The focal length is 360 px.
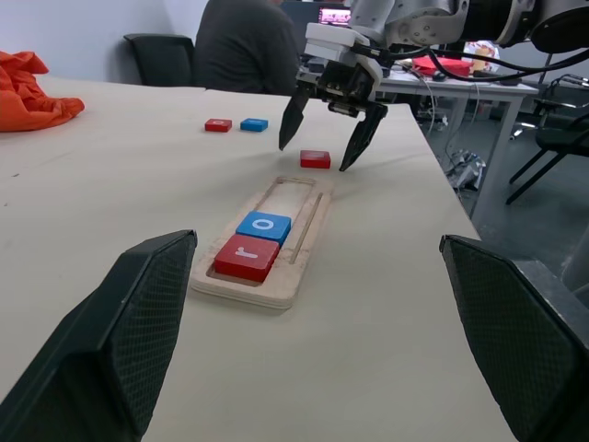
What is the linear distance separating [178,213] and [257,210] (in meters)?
0.064

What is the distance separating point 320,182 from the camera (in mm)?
318

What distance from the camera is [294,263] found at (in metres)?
0.205

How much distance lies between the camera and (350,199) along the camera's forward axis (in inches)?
12.85

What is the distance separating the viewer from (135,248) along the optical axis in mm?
79

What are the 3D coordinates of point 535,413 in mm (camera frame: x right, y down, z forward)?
(44, 35, 66)

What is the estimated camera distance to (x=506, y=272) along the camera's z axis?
0.237 feet

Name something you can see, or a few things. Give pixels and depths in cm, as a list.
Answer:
- seated person [244, 45]: 92.4 cm

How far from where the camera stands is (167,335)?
0.273 feet

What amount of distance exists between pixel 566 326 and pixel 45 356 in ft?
0.279

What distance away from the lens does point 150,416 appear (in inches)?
2.88

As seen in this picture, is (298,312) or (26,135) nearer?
(298,312)

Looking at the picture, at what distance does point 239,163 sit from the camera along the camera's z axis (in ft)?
1.246

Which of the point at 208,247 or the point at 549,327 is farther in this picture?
the point at 208,247

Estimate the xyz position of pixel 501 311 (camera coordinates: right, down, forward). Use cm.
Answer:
(4.3, 1.8, 7.5)

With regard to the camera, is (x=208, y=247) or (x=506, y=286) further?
(x=208, y=247)

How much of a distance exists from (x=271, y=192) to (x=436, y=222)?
137mm

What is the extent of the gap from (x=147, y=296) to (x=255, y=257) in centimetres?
13.2
